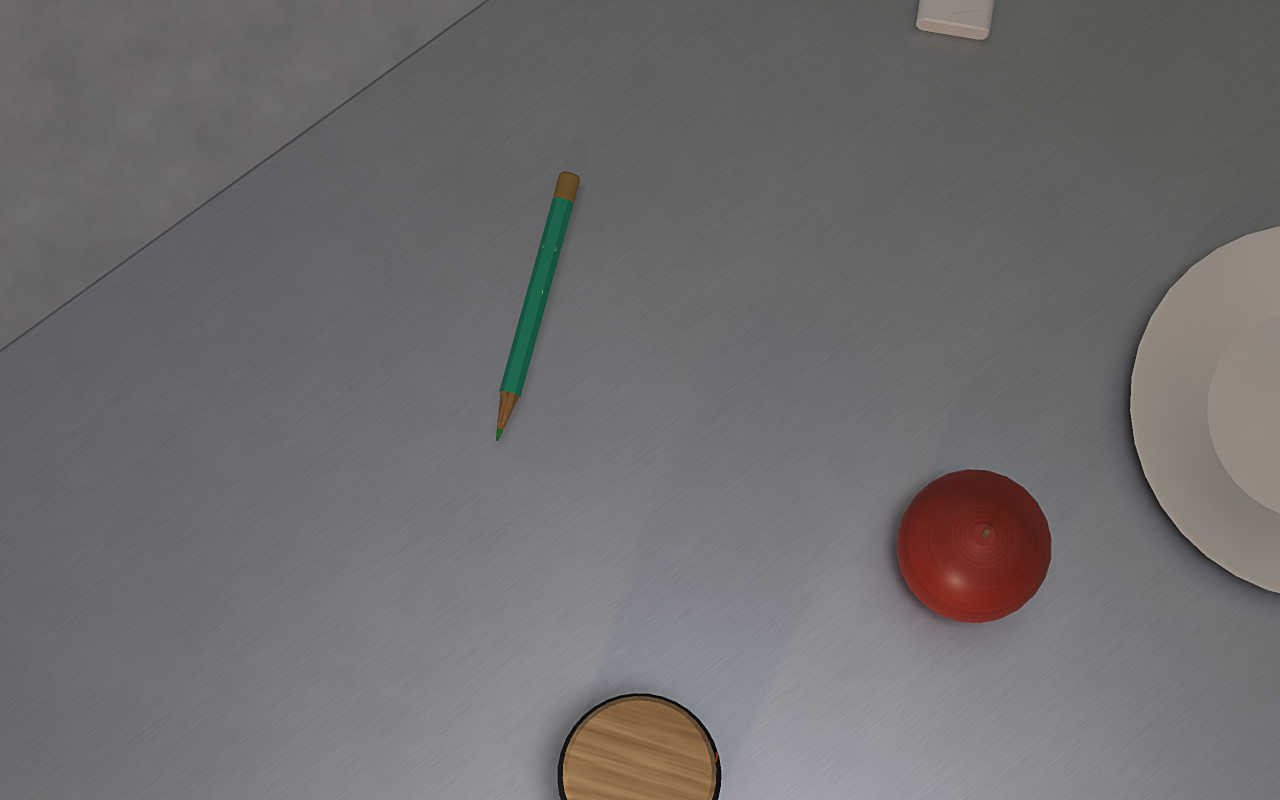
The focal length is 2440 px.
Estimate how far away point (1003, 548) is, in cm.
110.9
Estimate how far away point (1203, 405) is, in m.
1.184
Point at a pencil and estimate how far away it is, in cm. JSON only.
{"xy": [536, 296], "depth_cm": 118.8}
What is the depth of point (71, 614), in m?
1.166
